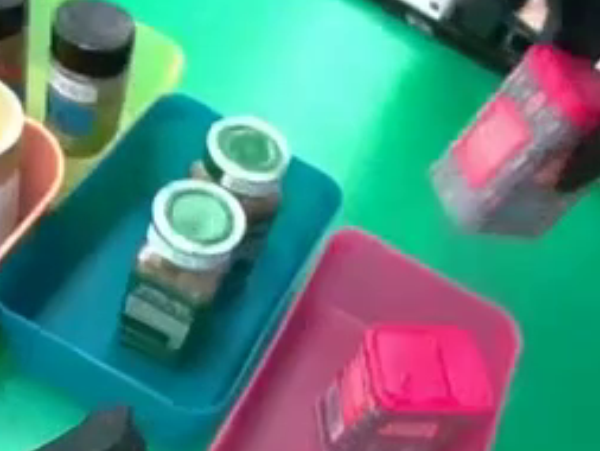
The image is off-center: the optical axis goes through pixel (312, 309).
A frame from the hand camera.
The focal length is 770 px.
(1) How is the jar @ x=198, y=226 positioned relative to the camera? Give its x, y, z in centimetres, where the axes are x right, y down, z forward.
Solution: (-5.4, -3.9, 36.2)
